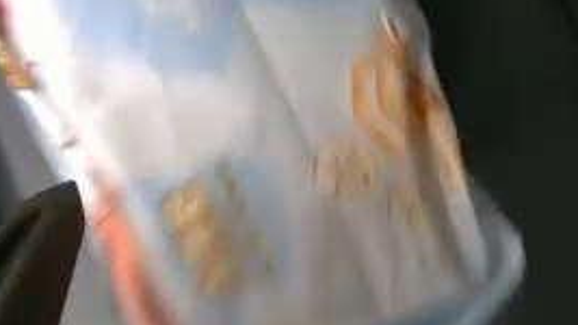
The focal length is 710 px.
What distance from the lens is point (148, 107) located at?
12.4 centimetres

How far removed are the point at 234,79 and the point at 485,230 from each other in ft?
0.179

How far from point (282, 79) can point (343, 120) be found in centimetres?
1.3

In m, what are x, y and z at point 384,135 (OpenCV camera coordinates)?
(0.016, -0.004, 0.126)

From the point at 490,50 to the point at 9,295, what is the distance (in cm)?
19.8

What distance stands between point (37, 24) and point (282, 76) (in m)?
0.044

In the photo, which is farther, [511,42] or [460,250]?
[511,42]

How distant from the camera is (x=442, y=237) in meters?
0.126

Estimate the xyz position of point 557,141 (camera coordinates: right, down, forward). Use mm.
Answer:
(93, -7, 250)

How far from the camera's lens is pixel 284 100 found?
0.411 feet

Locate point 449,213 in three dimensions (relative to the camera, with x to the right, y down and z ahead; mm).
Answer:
(28, 9, 129)

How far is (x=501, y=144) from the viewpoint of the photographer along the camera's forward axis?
246 mm

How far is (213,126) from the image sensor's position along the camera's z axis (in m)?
0.123

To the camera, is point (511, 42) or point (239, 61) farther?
point (511, 42)

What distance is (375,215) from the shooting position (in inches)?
4.84

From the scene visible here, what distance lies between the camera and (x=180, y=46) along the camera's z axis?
12.6cm

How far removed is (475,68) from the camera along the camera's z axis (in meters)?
0.250

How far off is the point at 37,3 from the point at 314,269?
68mm

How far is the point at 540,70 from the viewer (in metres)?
0.254

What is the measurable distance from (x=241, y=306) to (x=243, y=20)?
0.049m
